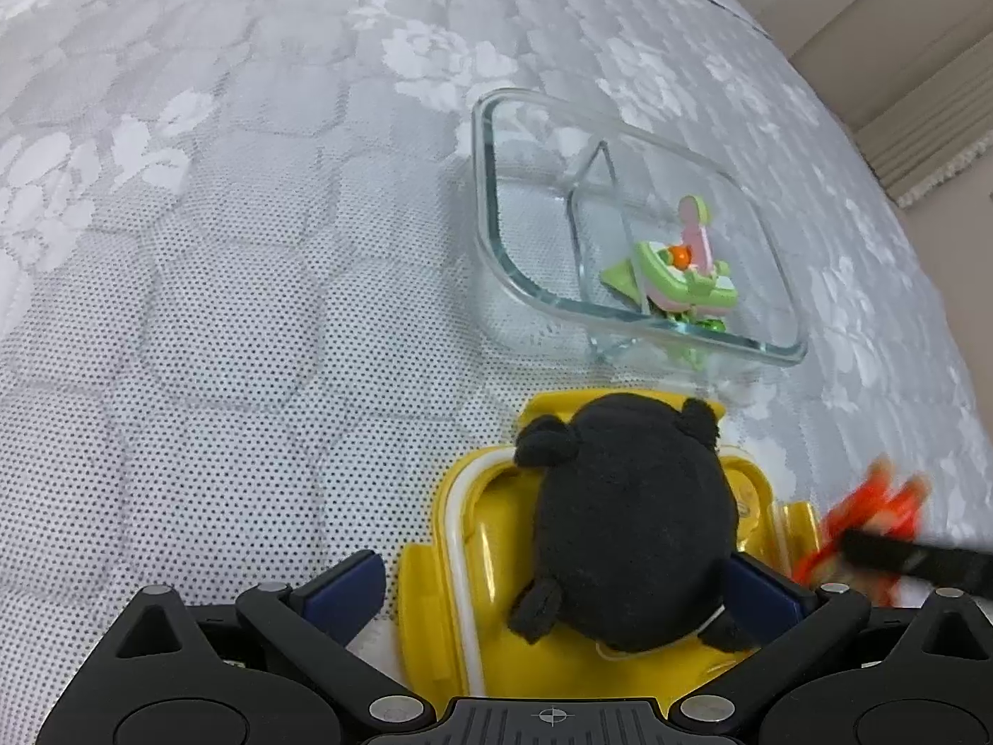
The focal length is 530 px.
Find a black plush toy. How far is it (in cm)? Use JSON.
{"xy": [635, 511], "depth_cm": 14.2}
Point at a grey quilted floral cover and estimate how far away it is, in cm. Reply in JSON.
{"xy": [238, 367], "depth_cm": 16.1}
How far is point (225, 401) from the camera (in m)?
0.156
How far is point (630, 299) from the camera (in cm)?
27.0
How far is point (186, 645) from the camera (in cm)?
6.3
